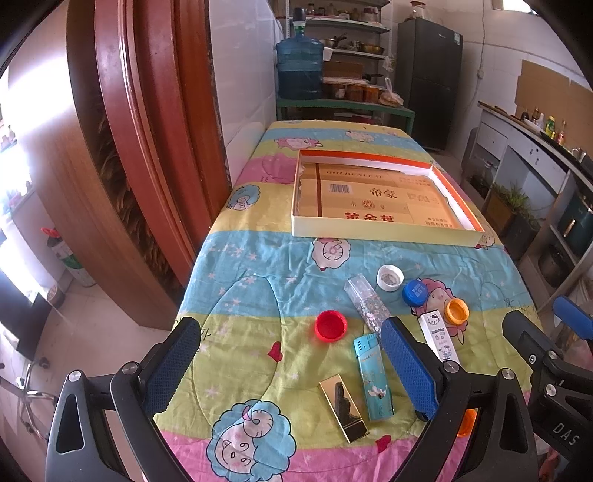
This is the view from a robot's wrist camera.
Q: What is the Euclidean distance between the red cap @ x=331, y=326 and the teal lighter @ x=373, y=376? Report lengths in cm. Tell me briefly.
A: 6.4 cm
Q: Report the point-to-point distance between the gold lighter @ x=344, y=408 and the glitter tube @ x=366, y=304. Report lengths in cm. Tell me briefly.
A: My estimate is 10.1 cm.
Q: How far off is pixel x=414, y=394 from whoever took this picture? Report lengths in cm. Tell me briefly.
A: 6.7 cm from the camera.
